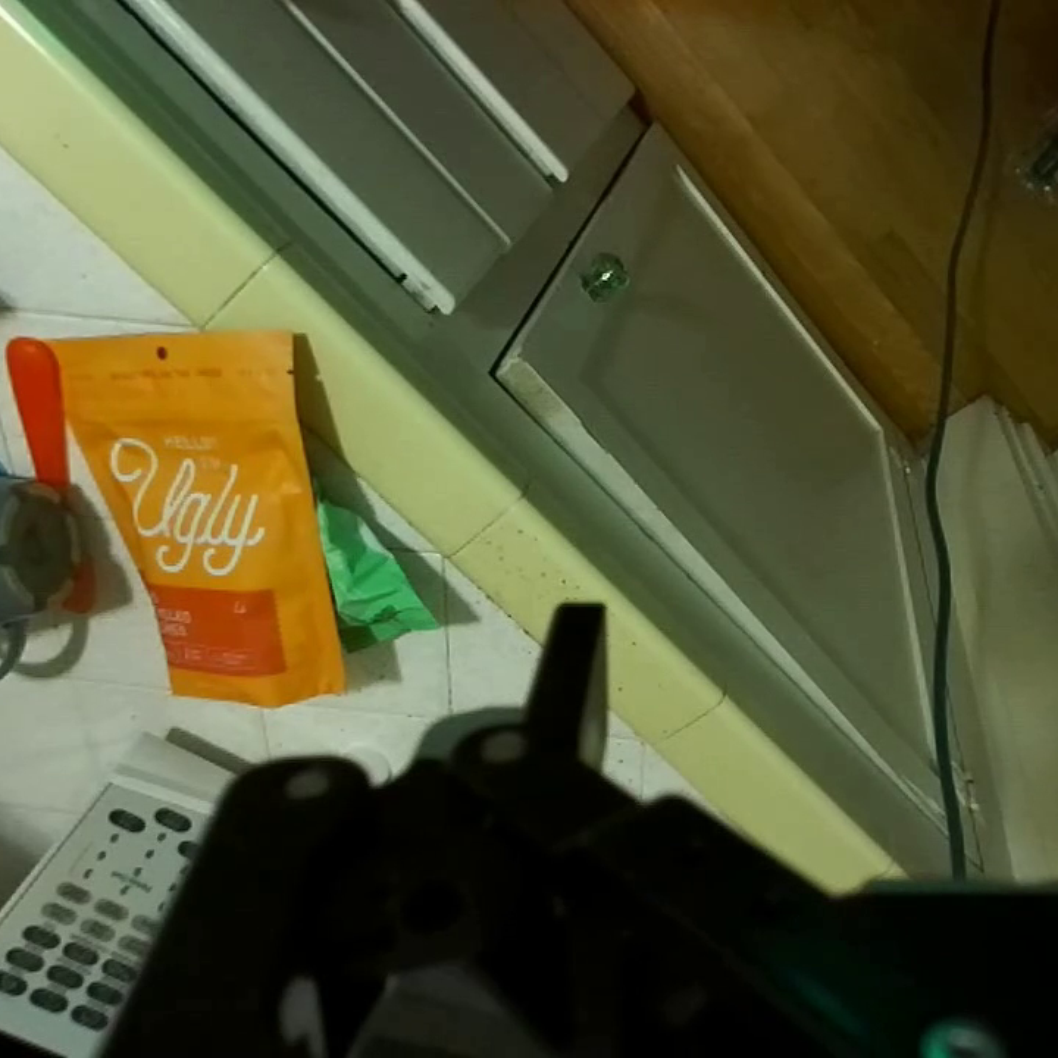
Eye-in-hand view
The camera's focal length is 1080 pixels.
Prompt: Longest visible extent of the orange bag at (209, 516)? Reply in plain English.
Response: The span of the orange bag at (209, 516) along its longest direction is 177 mm.

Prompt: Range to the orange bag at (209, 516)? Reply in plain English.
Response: The distance from the camera to the orange bag at (209, 516) is 500 mm.

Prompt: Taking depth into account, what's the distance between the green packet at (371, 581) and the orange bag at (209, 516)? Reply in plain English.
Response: The green packet at (371, 581) and the orange bag at (209, 516) are 79 mm apart.

